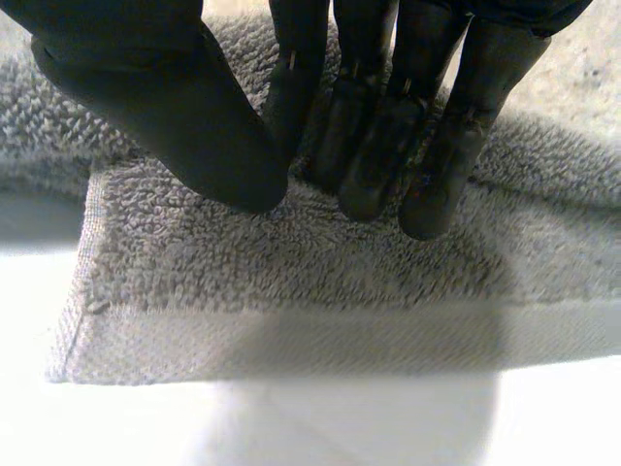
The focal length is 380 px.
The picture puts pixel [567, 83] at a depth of 466 millimetres.
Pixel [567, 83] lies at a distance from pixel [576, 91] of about 16 millimetres.
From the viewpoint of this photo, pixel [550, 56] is 467 millimetres away.
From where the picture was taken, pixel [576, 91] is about 464 millimetres away.
